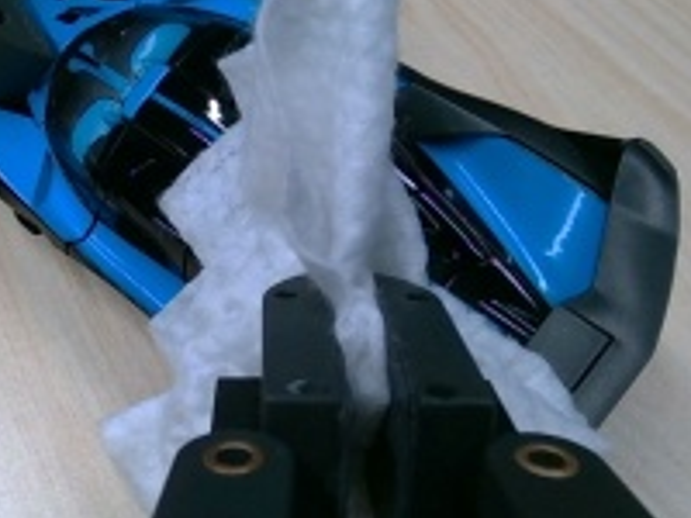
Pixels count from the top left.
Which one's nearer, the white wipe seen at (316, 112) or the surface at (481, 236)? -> the white wipe seen at (316, 112)
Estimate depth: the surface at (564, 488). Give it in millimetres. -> ~66 millimetres
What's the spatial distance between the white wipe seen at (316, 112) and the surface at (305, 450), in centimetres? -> ~4.5 centimetres
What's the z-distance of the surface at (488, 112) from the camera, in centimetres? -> ~13.9 centimetres
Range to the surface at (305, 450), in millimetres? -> ~74 millimetres
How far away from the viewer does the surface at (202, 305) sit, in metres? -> ~0.108 metres
